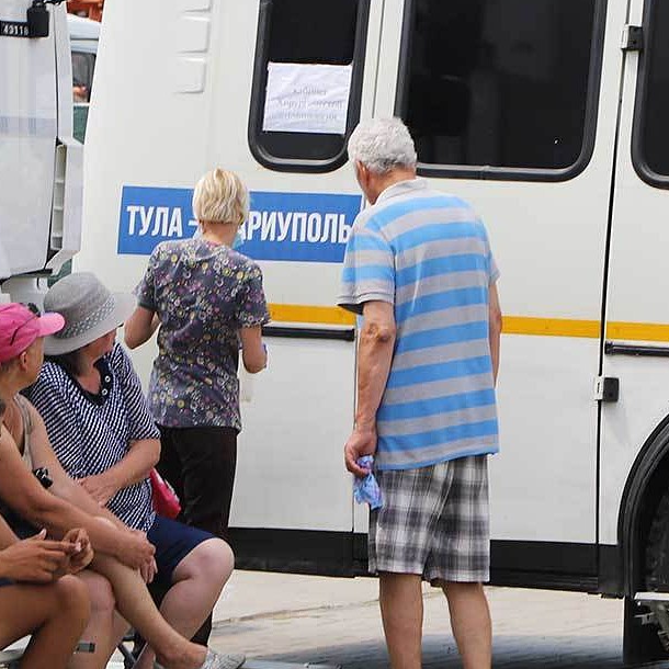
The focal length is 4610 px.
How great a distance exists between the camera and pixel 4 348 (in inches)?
503

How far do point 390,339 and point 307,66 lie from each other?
2378 mm

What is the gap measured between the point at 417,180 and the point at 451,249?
516mm

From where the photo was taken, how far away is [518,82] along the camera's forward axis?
1618 centimetres

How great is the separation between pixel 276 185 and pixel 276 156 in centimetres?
11

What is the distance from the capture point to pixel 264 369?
53.7ft

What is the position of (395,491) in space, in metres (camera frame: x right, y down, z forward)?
(0.19, 0.50, 14.60)

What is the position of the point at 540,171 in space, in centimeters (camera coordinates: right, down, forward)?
(72, -57, 1603)

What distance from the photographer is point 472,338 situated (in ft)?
47.9

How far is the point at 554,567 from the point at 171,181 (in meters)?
2.06

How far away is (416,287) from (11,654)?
2452 mm

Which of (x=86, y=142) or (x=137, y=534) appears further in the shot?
(x=86, y=142)

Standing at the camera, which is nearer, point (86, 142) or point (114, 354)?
point (114, 354)

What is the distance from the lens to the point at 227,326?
15.5m

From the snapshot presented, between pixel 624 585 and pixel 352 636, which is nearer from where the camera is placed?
pixel 624 585

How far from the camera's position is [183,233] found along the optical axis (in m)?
16.8

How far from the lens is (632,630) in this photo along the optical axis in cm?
1633

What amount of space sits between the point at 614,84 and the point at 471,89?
0.58m

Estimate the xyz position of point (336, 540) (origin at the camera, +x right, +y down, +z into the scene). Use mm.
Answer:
(6, 736, 16488)

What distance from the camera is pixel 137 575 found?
1386cm

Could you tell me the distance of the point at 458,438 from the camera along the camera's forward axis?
14.6m
